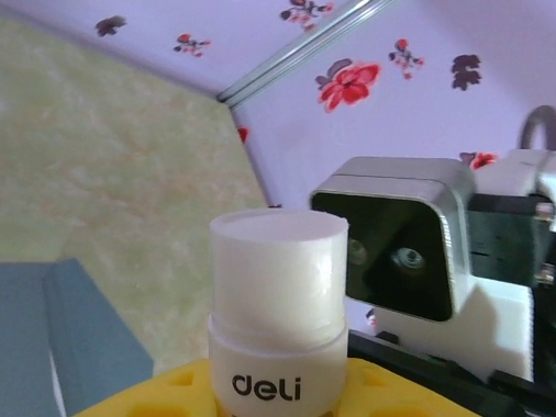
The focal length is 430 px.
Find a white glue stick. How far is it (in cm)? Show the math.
Position in the image: (278, 324)
Edge pixels: (209, 347), (346, 347)
Span in pixels = 346 - 209 = 137 px
True span ~ 2.2 cm
Depth = focal length * true span / span in pixels = 430 * 2.2 / 137 = 6.9 cm
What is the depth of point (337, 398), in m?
0.074
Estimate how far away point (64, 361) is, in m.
0.351
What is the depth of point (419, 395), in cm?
7.4
